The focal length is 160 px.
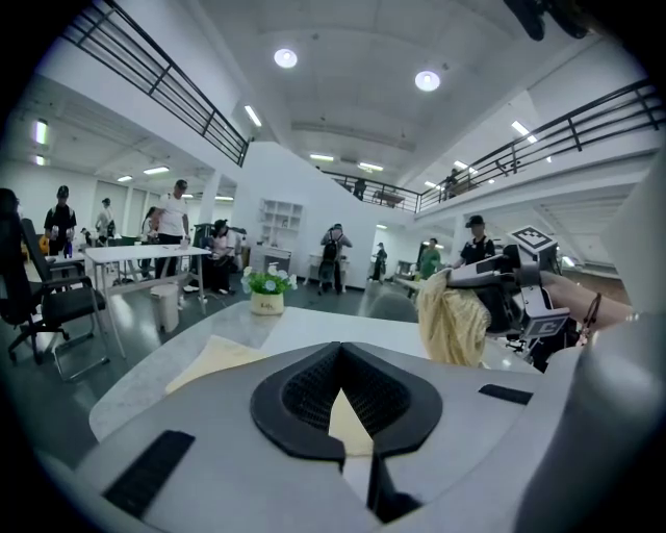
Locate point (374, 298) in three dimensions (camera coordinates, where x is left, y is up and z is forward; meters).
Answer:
(-0.879, -0.811, 3.722)

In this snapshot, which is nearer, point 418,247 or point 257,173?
point 257,173

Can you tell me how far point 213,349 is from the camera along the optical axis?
0.898 feet

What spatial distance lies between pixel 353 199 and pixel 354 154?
493.8 cm

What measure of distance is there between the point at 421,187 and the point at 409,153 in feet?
6.16

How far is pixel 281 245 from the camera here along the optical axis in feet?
12.46

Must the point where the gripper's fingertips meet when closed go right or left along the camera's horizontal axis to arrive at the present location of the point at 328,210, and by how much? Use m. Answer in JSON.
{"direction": "left", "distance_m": 0.246}

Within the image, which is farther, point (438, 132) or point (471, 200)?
point (438, 132)

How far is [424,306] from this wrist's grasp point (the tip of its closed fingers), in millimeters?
194

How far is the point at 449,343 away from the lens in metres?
0.20

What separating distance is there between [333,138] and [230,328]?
815.7cm

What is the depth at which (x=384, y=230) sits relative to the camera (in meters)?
6.40

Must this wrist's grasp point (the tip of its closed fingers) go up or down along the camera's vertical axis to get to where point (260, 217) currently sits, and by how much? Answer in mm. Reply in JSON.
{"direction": "up", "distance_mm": 1254}

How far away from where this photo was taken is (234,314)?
474 mm

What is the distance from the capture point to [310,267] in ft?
12.30

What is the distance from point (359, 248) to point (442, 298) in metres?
3.82

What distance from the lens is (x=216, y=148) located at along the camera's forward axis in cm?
257.2

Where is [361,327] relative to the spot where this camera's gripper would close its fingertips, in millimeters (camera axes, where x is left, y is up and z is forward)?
(-84, -190, 475)

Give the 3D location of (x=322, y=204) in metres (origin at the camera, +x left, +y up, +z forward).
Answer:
(0.395, 1.518, 3.802)

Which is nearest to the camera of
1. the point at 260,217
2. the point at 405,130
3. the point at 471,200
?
the point at 471,200

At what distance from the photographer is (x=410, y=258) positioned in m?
6.57

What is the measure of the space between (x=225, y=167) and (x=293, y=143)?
4.75 m

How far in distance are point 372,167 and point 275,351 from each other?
8.93m

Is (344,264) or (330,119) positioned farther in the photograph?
(330,119)

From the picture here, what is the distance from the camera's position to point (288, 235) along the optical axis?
379.6 cm

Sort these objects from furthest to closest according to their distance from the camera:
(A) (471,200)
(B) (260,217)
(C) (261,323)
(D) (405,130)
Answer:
1. (D) (405,130)
2. (B) (260,217)
3. (A) (471,200)
4. (C) (261,323)

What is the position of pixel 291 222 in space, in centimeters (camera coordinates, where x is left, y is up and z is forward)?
(113.5, 105.6, 374.1)
